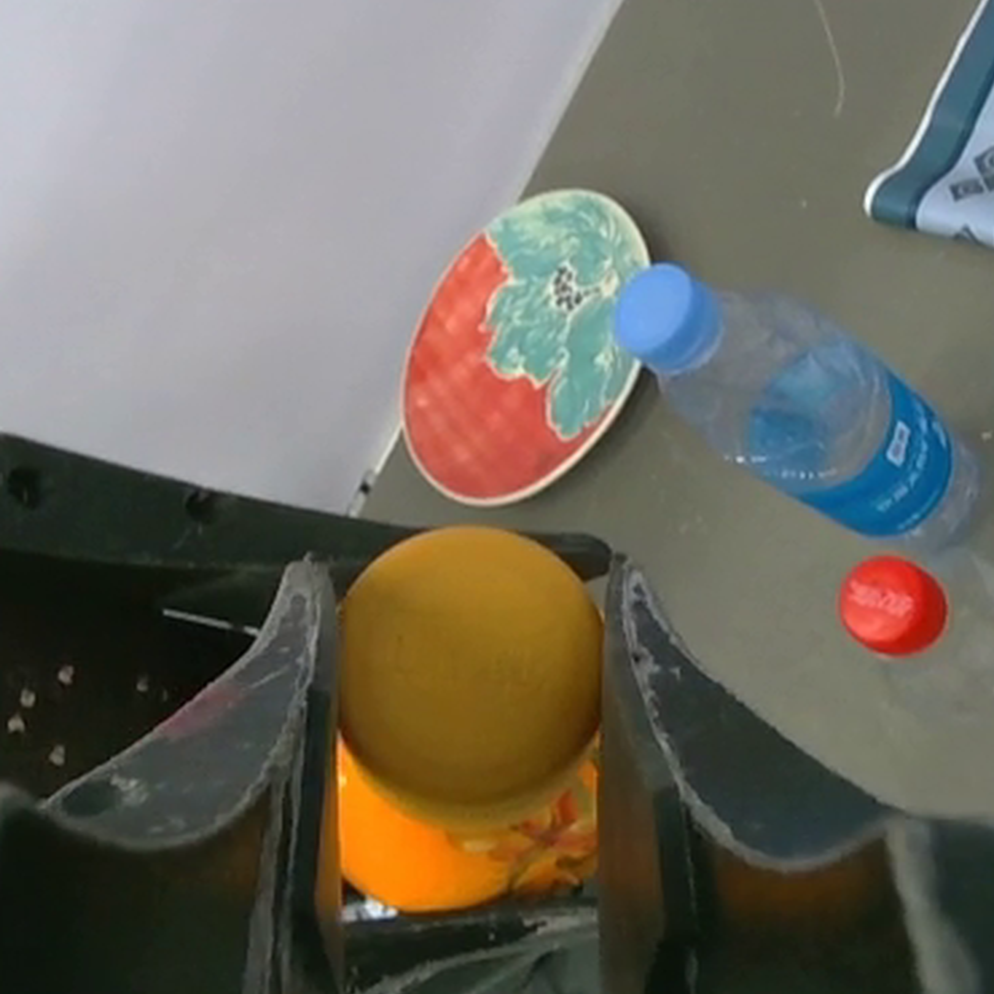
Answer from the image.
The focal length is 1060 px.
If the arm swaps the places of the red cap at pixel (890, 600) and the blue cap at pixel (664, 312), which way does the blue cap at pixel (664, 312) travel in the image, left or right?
right
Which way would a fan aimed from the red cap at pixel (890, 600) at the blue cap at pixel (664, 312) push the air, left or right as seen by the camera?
left
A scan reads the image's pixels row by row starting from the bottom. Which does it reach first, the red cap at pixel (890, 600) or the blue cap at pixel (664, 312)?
the red cap
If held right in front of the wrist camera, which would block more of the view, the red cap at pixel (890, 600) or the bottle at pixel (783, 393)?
the bottle
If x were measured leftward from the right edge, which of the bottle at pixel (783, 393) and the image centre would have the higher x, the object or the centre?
the centre
